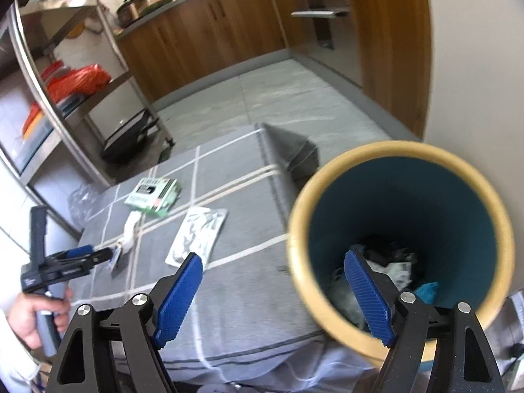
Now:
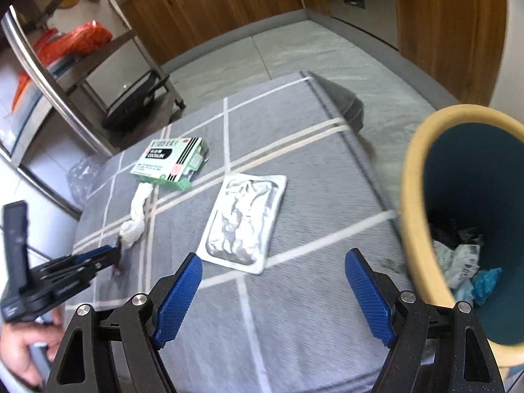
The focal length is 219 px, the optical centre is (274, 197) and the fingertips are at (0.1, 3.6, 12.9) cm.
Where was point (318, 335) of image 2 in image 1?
[234, 314]
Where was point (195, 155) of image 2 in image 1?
[171, 192]
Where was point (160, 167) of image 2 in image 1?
[147, 200]
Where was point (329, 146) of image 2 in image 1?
[260, 187]
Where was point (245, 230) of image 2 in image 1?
[196, 245]
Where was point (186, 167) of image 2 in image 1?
[164, 201]
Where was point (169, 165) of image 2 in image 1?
[153, 198]
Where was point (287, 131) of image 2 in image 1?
[235, 176]
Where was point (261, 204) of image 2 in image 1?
[208, 228]
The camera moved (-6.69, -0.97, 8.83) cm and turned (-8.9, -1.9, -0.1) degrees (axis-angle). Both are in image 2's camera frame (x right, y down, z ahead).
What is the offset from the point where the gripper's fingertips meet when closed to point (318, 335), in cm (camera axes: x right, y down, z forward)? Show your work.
Same point in image 1: (234, 314)
Lens distortion: too large to triangulate
Depth ≈ 13.1 cm
Right of the camera ≈ 3.1 cm
Down from the camera ≈ 9.8 cm
Offset = (right, down, depth) − fingertips = (3.1, 9.8, 13.1) − (0.1, 3.6, 12.9) = (3.0, 6.2, 0.2) cm
Would closing now pinch that exact spot? no
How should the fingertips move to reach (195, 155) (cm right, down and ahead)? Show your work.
Same point in image 1: (171, 192)
Lens distortion: too large to triangulate
Depth ≈ 25.8 cm
Right of the camera ≈ -9.9 cm
Down from the camera ≈ -5.3 cm
Offset = (right, down, depth) − fingertips = (-9.9, -5.3, 25.8) − (0.1, 3.6, 12.9) = (-10.0, -8.9, 12.9) cm
Would closing now pinch that exact spot? no
